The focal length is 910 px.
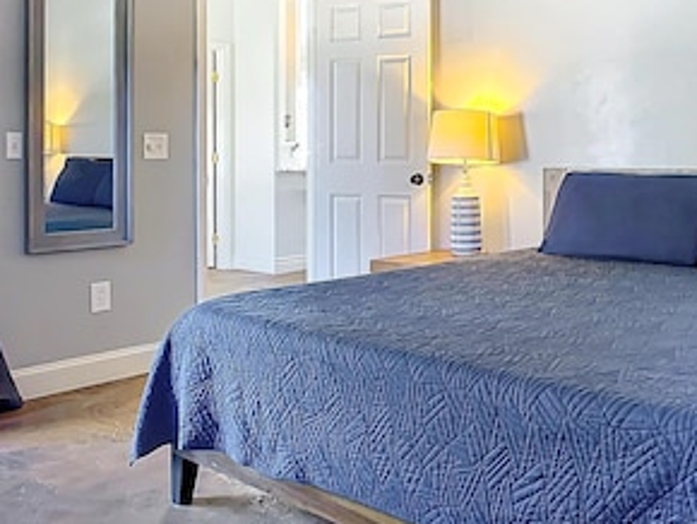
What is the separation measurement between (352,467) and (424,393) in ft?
1.04

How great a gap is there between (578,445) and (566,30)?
275cm

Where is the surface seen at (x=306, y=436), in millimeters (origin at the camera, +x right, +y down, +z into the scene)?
(-92, 419, 2354)

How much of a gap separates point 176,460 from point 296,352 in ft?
2.28

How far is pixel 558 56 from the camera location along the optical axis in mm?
4096

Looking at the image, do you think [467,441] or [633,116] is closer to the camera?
[467,441]

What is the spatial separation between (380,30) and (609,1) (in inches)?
50.1

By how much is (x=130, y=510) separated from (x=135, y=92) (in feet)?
6.59

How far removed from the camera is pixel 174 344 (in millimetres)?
2764

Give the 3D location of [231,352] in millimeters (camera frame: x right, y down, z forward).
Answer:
(-300, 231, 2564)

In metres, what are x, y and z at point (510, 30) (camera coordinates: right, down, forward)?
(0.78, -1.12, 4.25)

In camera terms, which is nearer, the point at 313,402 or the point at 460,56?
the point at 313,402

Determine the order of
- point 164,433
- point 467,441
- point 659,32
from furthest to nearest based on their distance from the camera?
point 659,32 > point 164,433 > point 467,441

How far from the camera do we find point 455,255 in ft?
14.2

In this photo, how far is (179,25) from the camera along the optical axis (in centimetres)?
431

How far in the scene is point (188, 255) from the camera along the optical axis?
14.8 feet

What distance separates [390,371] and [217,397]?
0.70 meters

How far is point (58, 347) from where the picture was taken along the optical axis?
13.4 ft

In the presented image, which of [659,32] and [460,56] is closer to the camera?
[659,32]

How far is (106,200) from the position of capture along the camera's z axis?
13.7 feet

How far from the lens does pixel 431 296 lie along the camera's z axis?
2.75 meters

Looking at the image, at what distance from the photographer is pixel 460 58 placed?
14.7 ft

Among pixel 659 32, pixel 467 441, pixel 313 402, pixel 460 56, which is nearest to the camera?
pixel 467 441
